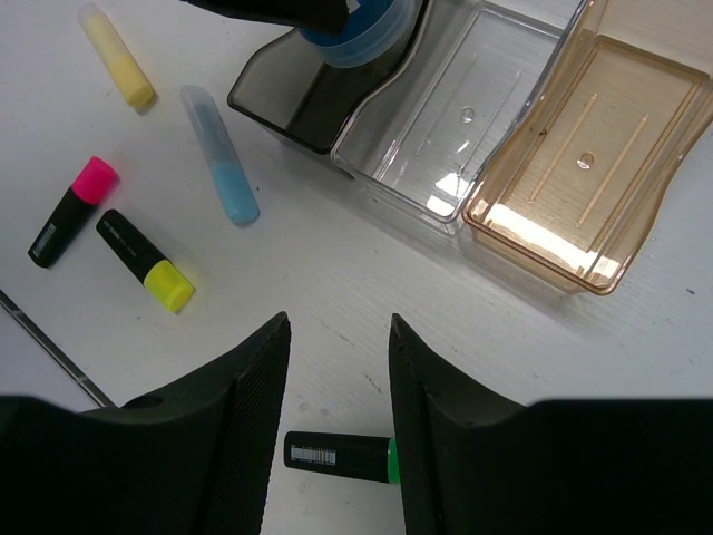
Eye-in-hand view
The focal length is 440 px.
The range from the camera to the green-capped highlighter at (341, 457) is twenty-eight centimetres.
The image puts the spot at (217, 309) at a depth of thirty-three centimetres.
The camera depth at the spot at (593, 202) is twenty-six centimetres.
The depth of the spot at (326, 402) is thirty centimetres.
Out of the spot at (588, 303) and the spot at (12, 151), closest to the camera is the spot at (588, 303).
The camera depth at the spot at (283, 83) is thirty centimetres.
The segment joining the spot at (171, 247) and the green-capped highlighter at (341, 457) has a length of twenty-one centimetres.
